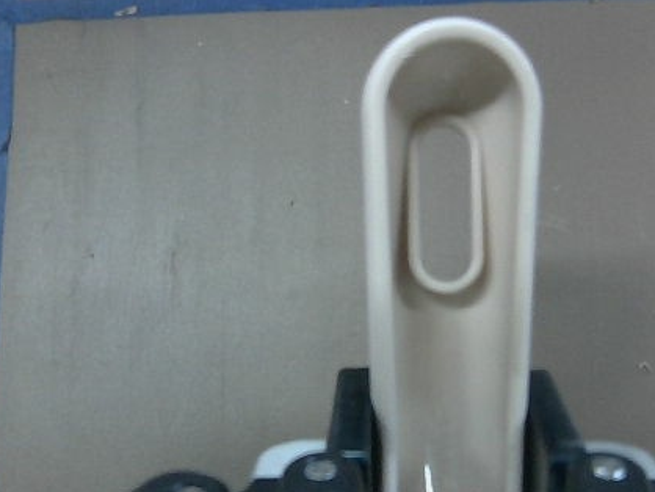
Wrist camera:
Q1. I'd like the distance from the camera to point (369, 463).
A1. 0.117 m

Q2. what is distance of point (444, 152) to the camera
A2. 0.237 m

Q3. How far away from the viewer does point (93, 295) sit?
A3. 0.243 m

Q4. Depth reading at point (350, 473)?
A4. 0.106 m

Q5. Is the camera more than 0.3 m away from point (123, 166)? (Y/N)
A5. N

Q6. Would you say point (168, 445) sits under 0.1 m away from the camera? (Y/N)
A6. N

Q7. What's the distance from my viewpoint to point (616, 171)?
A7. 0.232 m

